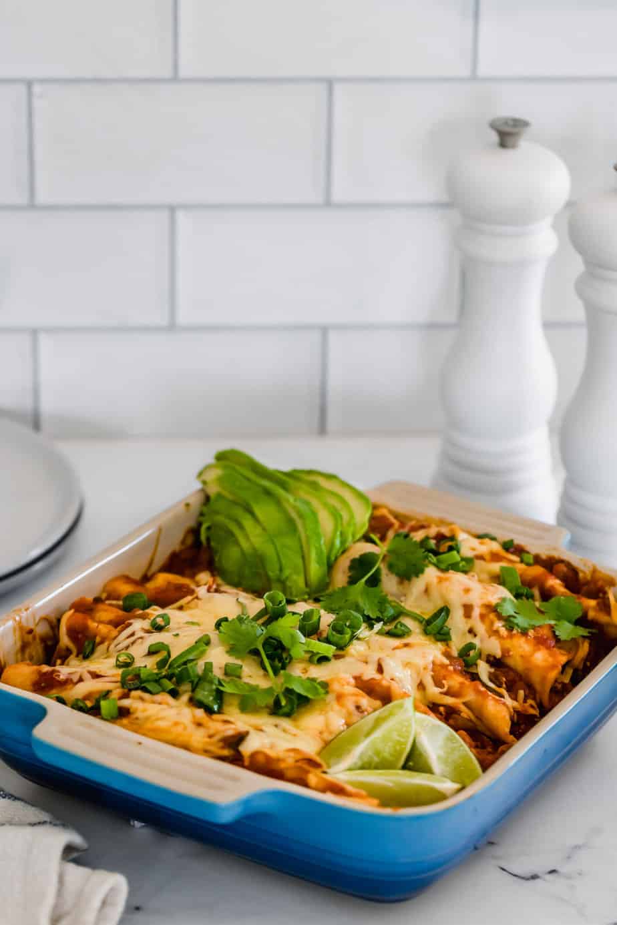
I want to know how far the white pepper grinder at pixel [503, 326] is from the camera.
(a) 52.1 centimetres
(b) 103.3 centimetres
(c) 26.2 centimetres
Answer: b
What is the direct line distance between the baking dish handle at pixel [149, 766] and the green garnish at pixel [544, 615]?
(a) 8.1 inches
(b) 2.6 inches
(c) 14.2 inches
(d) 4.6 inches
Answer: a
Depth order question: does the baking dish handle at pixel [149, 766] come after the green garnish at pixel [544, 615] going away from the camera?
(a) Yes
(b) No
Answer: b
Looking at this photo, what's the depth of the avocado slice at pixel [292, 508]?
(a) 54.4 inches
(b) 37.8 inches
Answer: b
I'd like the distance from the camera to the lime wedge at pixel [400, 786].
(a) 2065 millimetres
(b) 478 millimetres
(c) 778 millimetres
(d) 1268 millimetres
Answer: c
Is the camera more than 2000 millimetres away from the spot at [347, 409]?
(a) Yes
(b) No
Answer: b
